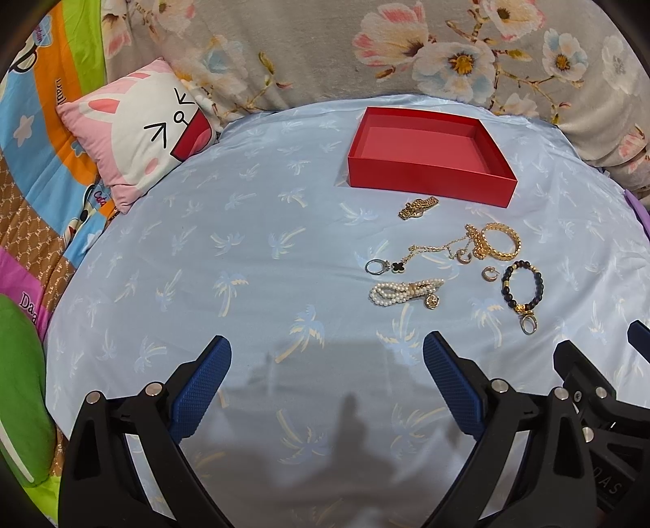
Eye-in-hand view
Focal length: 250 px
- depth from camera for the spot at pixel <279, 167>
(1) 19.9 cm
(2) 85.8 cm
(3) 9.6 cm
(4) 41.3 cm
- (4)
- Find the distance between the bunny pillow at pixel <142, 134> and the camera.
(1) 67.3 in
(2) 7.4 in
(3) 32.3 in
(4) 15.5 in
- (4)
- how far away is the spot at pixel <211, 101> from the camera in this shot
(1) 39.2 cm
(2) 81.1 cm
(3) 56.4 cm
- (3)
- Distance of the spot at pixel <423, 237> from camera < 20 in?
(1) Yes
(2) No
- (1)
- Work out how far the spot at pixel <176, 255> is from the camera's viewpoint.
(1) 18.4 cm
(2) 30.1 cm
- (2)
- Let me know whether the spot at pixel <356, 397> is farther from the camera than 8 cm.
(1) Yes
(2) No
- (1)
